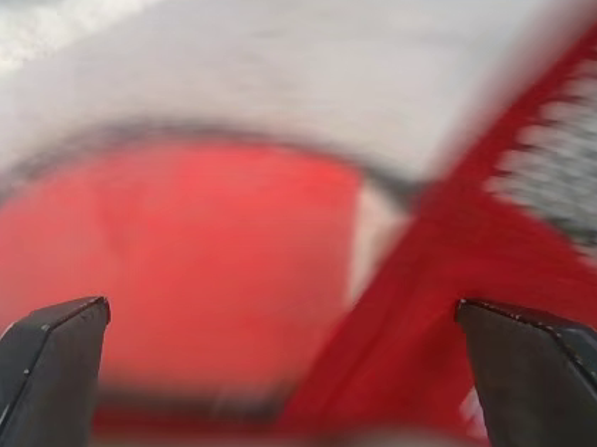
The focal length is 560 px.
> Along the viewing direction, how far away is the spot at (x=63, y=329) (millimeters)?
77
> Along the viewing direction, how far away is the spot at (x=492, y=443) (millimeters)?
94
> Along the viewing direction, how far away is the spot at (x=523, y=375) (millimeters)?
86
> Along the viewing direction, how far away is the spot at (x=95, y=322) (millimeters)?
94
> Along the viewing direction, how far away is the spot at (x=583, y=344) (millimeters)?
80
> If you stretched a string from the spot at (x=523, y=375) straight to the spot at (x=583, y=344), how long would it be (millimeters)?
10
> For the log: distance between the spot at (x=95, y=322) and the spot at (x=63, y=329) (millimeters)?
17
